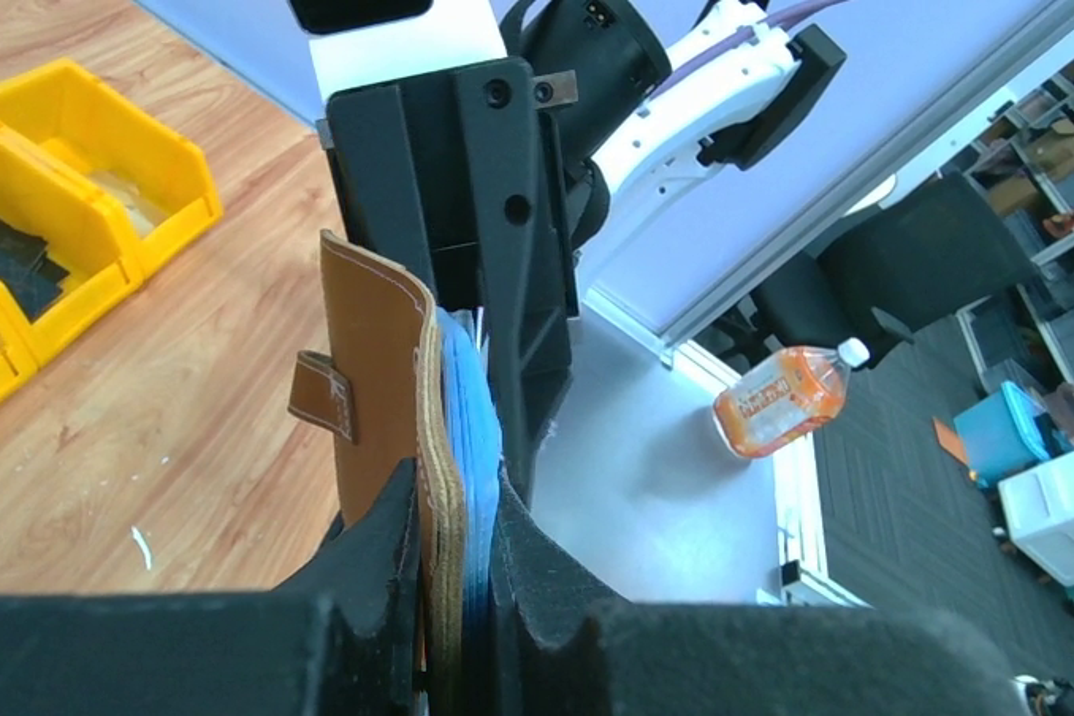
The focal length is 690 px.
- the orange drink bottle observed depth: 83.6 centimetres.
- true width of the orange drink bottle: 10.6 centimetres.
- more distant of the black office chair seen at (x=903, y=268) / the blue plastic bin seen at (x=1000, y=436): The blue plastic bin.
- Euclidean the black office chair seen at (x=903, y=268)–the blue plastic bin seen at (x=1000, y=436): 188.3 centimetres.
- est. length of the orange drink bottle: 19.9 centimetres.
